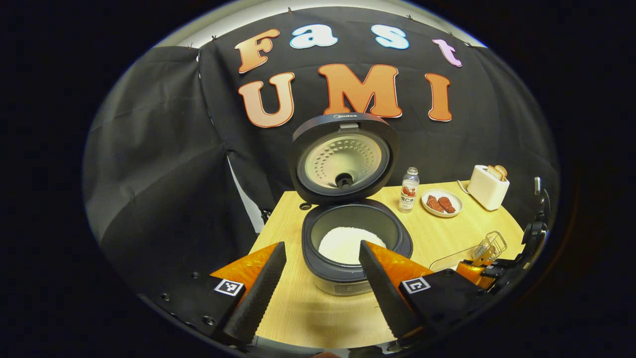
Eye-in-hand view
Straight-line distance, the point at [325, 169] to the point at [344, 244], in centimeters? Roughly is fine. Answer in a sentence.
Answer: Measured in 3D, the distance from the point at [325, 169] to the point at [344, 244] is 23 centimeters.
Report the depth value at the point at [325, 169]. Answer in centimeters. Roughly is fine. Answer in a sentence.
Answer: Relative to the camera, the point at [325, 169] sits at a depth of 35 centimeters.
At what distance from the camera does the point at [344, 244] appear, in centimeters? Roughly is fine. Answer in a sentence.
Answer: Seen from the camera, the point at [344, 244] lies at a depth of 39 centimeters.
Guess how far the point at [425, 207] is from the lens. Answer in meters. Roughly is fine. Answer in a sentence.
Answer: From the viewpoint of this photo, the point at [425, 207] is 0.52 meters away.
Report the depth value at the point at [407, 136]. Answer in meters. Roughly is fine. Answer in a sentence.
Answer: The camera is separated from the point at [407, 136] by 0.64 meters.
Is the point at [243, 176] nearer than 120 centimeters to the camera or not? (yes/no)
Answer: Yes
